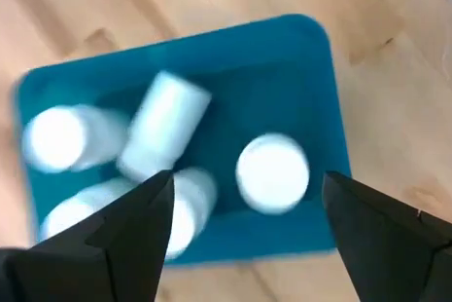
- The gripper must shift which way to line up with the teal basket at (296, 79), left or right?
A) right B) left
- A) right
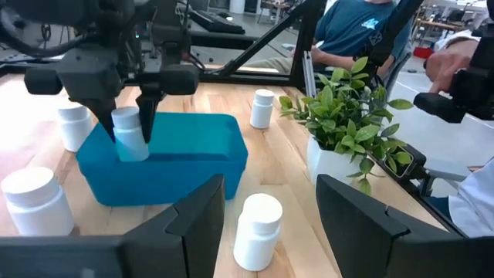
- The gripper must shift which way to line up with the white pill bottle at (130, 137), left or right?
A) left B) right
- A) left
